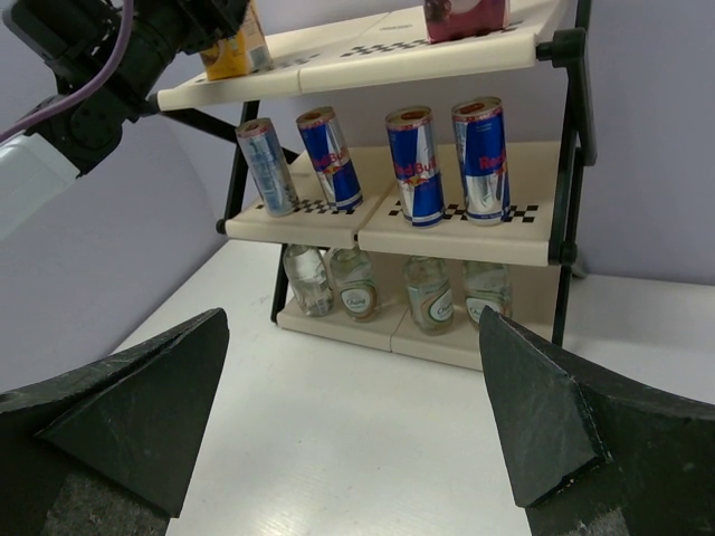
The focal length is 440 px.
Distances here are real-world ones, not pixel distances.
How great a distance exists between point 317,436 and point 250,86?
456 mm

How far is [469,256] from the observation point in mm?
495

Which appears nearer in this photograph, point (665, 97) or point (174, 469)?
point (174, 469)

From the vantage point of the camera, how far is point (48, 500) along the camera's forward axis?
70 mm

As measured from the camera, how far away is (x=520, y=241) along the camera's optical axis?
18.40 inches

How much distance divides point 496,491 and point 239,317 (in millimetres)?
558

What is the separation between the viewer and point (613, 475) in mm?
66

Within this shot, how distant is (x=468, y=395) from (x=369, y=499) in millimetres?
187

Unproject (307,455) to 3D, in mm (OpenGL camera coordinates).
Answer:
(-79, -256, -590)

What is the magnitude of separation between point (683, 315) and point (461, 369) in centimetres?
31.8

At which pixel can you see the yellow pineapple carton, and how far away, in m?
[237,49], 0.504 m

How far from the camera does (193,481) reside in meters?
0.600

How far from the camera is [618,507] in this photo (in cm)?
6.7

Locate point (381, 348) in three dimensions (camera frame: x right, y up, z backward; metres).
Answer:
(0.024, -0.132, -0.695)

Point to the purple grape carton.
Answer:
(464,17)

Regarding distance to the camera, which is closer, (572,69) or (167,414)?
(167,414)

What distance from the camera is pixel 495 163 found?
18.24 inches

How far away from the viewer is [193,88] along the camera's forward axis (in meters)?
0.526

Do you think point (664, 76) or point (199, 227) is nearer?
point (664, 76)
